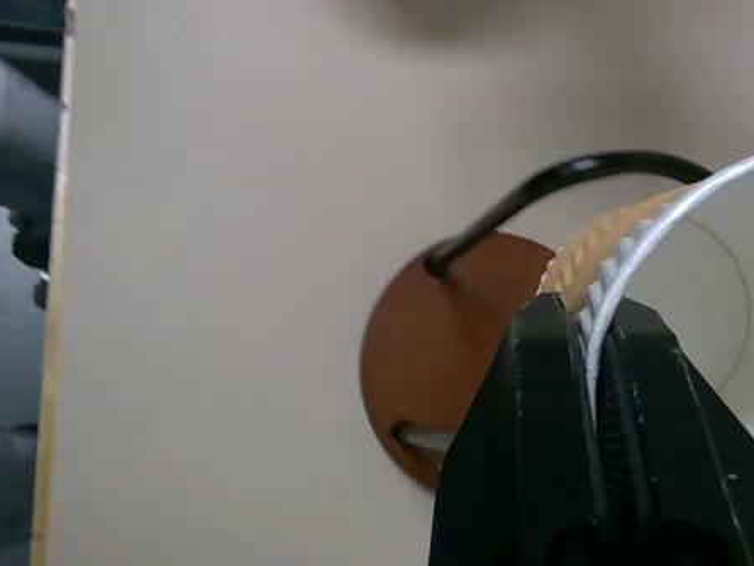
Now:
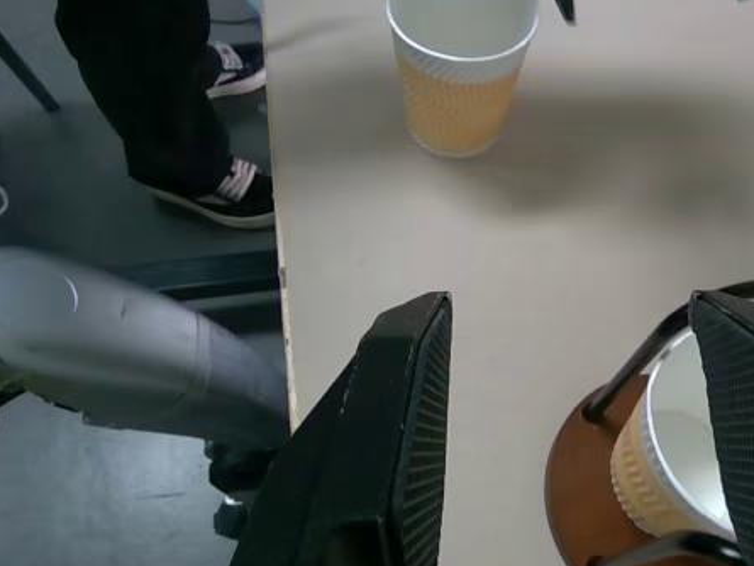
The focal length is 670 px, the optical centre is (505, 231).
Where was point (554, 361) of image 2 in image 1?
[406, 197]
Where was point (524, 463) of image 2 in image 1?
[344, 306]
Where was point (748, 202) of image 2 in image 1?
[669, 63]
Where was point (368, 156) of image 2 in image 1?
out of view
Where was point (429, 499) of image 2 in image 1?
on the gripper
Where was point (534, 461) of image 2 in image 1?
[357, 306]
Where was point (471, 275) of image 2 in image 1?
[326, 74]
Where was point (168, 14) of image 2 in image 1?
out of view
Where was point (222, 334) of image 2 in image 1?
[30, 88]
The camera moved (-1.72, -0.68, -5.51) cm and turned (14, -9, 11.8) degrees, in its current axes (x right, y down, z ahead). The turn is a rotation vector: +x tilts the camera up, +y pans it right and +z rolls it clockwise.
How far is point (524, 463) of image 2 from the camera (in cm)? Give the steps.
In image 1: (344, 306)
Lens distortion: small
Corrected for the turn = (344, 306) rotated by (-14, 9, -11.8) degrees = (482, 498)
Disparity in x = 482 - 524 = -42 px
Pixels from centre = 482 - 505 = -23 px
Depth = (focal length · move right - pixels from centre · move ahead) / disparity = (670 · (-1.72) - (-23) · (-5.51)) / (-42) = (-1152.4 - 126.73) / (-42) = -1279.13 / (-42) = 30.5 cm
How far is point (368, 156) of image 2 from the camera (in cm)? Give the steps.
In image 1: out of view, so can't triangulate
Depth ≈ 37.2 cm
